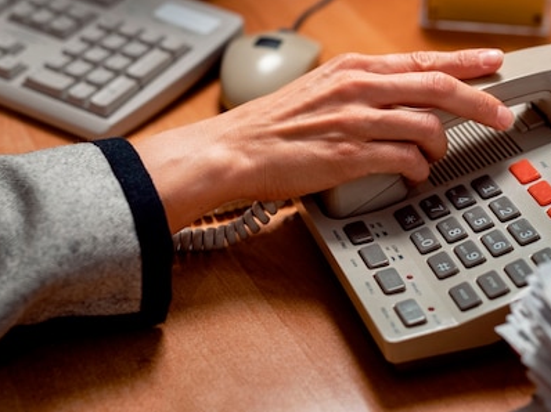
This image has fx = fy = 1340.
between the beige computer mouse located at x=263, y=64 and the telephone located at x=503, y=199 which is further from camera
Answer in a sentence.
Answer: For the beige computer mouse located at x=263, y=64 versus the telephone located at x=503, y=199, the deeper object is the beige computer mouse.
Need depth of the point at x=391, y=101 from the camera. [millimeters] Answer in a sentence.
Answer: Looking through the camera, the point at x=391, y=101 is about 761 millimeters away.
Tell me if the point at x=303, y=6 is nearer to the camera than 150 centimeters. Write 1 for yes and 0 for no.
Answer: 1
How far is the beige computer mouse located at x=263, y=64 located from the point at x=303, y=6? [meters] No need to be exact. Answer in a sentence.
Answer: The distance separating the beige computer mouse located at x=263, y=64 and the point at x=303, y=6 is roughly 0.12 meters.
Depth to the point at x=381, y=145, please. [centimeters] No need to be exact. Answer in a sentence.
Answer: The depth of the point at x=381, y=145 is 75 centimeters.
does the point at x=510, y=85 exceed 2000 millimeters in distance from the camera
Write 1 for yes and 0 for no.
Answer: 0
